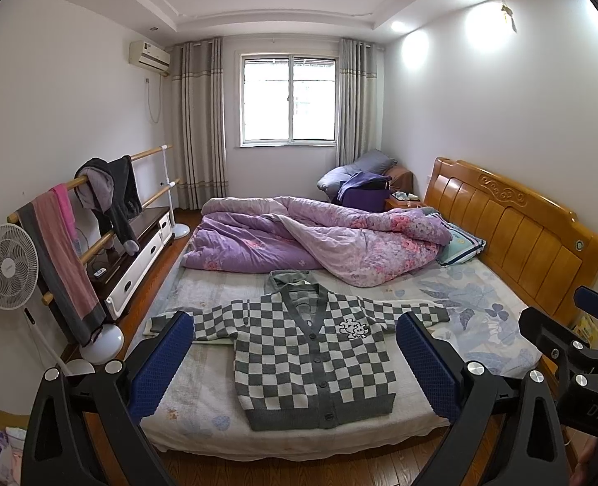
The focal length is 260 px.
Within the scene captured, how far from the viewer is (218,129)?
9.875 ft

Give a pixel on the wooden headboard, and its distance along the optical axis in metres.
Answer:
(514, 228), 1.173 metres

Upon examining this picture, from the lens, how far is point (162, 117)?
279.4cm

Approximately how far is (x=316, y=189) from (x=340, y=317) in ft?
9.10

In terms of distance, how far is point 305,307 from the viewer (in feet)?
3.59

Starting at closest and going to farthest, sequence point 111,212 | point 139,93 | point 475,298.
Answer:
point 475,298 → point 111,212 → point 139,93

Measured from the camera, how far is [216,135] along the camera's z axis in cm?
304.8

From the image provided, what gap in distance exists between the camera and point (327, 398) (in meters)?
0.69

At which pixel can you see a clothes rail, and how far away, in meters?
(99, 245), 1.329 meters

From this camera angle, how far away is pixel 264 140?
331.7 centimetres

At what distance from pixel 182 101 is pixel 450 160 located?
325.1 centimetres

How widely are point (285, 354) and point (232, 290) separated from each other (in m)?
0.50

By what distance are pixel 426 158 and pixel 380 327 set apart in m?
2.15

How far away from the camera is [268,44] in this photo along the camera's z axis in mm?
2598

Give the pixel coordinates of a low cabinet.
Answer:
(137, 257)

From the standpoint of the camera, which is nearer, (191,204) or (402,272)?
(402,272)

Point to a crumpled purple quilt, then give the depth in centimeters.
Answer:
[315,240], 141.4 centimeters

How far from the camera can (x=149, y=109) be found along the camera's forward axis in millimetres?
2383

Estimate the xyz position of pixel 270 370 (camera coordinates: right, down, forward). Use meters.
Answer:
(-0.096, 0.432, 0.783)

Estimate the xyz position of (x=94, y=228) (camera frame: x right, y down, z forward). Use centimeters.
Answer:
(-157.8, -11.4, 148.2)

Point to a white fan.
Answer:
(6, 265)

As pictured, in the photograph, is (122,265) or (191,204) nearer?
(122,265)
